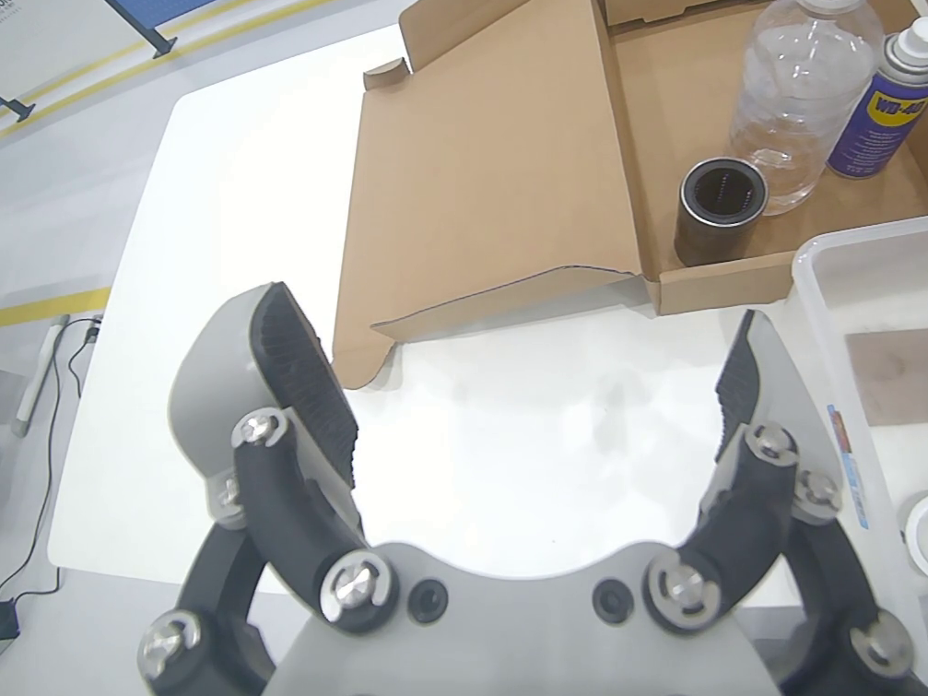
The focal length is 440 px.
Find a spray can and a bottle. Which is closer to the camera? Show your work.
Spray can: at (916, 65), depth ~ 23.2 cm
Bottle: at (813, 48), depth ~ 20.5 cm
Depths: 20.5 < 23.2
Closer to the camera: bottle
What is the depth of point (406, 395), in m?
0.352
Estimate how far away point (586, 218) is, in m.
0.299
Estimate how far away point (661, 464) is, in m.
0.288
